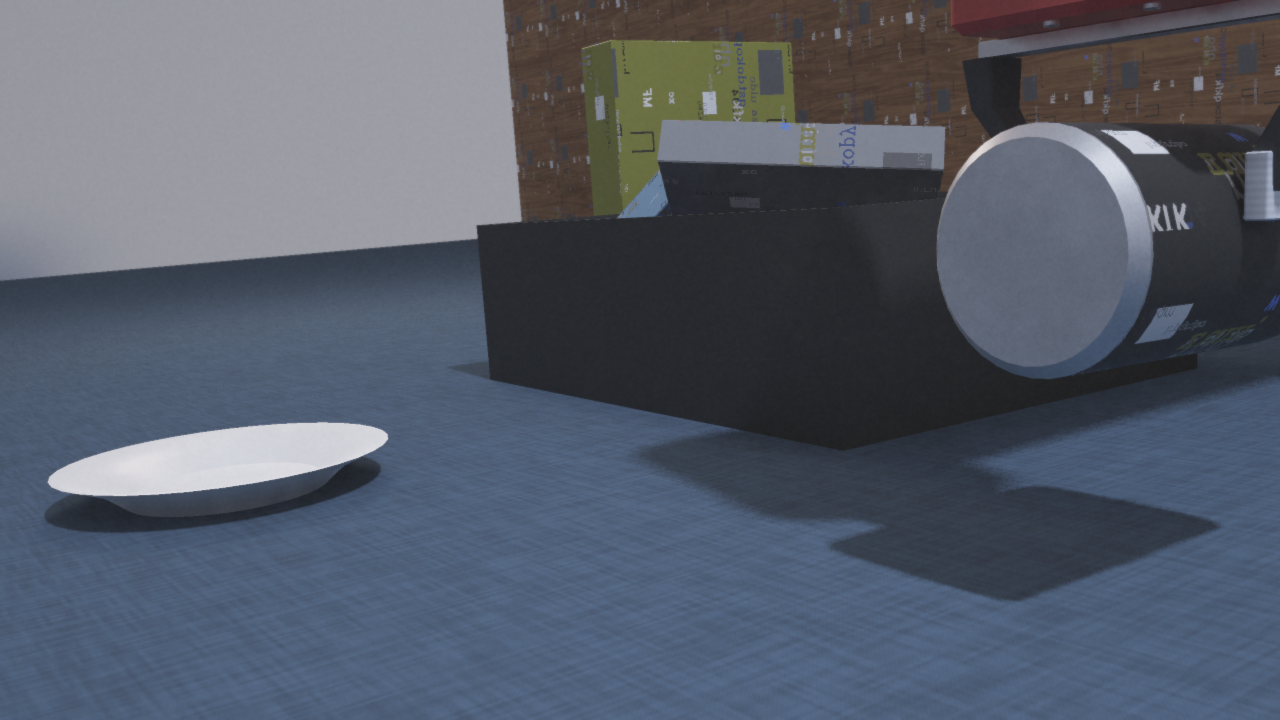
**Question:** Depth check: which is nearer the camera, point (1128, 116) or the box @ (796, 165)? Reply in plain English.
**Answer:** Checking point (1128, 116) against the box @ (796, 165), the one with less depth is the box @ (796, 165).

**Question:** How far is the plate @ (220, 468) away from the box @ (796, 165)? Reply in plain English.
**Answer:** The segment joining the plate @ (220, 468) and the box @ (796, 165) has a length of 38.5 cm.

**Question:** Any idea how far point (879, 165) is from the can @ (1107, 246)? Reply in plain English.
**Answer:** The segment joining point (879, 165) and the can @ (1107, 246) has a length of 42.5 cm.

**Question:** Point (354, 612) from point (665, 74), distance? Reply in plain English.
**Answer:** Between point (354, 612) and point (665, 74), the distance is 76.5 cm.

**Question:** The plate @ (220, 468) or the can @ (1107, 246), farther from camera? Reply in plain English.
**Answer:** Of the two, the plate @ (220, 468) and the can @ (1107, 246), the farther is the plate.

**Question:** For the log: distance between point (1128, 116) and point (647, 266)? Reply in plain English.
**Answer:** The 3D distance between point (1128, 116) and point (647, 266) comes to 277.0 cm.

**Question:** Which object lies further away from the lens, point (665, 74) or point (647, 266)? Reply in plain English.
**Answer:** Of the two, point (665, 74) and point (647, 266), the farther is point (665, 74).

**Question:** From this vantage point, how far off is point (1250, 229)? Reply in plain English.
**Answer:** The distance between the lens and point (1250, 229) is 34.1 cm.

